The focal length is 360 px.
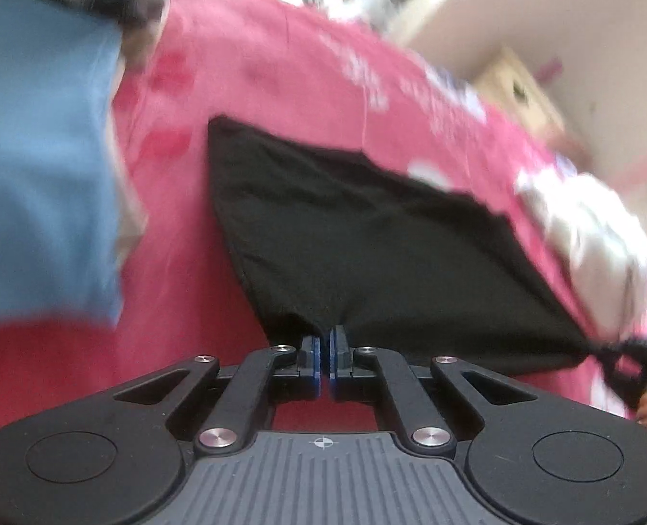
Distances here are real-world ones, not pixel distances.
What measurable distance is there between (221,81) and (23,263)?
285 mm

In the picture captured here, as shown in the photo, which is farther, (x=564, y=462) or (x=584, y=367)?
(x=584, y=367)

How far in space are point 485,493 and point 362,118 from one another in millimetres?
439

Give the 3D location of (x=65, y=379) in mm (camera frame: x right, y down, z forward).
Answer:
(-145, 67, 157)

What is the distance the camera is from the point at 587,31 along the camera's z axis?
1156 mm

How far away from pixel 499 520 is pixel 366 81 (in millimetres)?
535

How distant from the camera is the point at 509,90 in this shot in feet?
4.363

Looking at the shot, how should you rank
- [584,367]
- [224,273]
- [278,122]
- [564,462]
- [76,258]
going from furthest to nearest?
1. [584,367]
2. [278,122]
3. [224,273]
4. [76,258]
5. [564,462]

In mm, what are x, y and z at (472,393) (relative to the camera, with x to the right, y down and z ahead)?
(34, 31, 75)

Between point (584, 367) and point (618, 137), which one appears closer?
point (584, 367)

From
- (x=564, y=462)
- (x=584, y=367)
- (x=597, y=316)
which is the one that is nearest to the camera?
(x=564, y=462)

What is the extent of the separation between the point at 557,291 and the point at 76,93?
2.234ft

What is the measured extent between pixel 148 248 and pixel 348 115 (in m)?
0.295

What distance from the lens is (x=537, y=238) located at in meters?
0.582

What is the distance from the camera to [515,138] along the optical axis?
0.766 meters

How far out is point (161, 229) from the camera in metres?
0.234

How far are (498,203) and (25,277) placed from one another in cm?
60.9

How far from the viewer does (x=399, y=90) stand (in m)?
0.522

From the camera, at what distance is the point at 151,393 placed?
0.079 metres

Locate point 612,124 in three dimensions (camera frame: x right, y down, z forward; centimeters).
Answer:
(137.0, -64.0, 120.3)

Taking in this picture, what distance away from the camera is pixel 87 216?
0.489ft

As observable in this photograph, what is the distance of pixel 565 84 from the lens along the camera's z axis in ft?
4.541

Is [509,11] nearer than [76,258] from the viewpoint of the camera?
No
